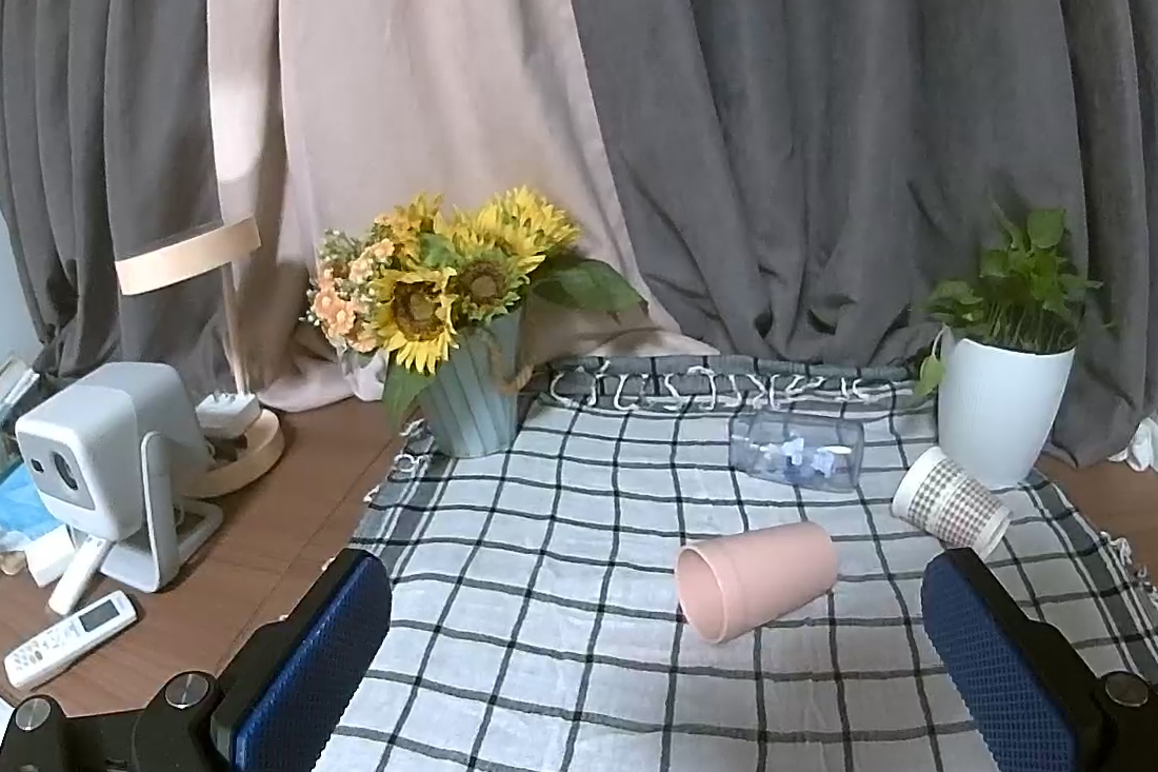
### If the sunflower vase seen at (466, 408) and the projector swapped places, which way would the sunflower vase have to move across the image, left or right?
left

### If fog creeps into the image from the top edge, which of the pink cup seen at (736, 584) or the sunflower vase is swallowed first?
the sunflower vase

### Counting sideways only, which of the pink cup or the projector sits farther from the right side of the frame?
the projector

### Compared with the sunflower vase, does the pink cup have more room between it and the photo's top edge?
yes

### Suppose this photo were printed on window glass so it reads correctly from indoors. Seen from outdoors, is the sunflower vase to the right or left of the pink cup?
right

